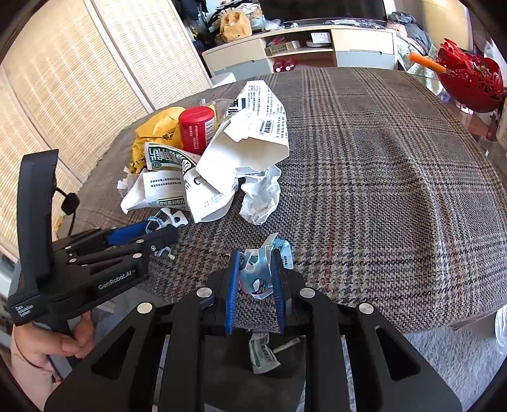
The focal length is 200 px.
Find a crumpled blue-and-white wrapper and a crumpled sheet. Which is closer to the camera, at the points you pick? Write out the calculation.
Crumpled blue-and-white wrapper: at (258, 269), depth: about 11.7 cm
Crumpled sheet: at (261, 196), depth: about 17.5 cm
Depths: 11.7 < 17.5
Closer: crumpled blue-and-white wrapper
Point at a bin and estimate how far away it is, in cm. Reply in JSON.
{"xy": [241, 364], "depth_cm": 37.6}
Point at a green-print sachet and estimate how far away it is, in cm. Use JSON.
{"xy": [263, 355], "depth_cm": 38.5}
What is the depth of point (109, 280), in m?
0.090
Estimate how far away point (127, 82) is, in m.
0.570
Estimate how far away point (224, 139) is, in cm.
14.5
